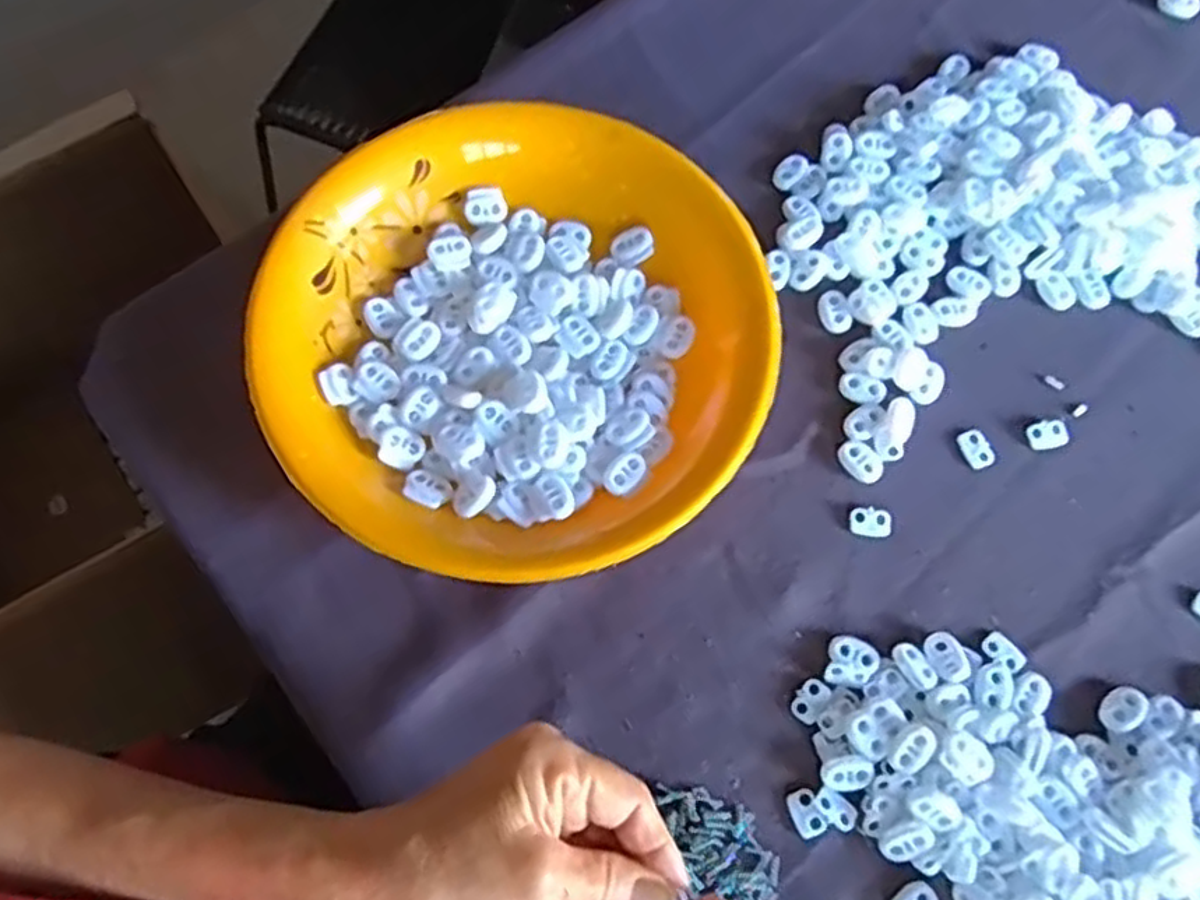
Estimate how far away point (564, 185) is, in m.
0.404
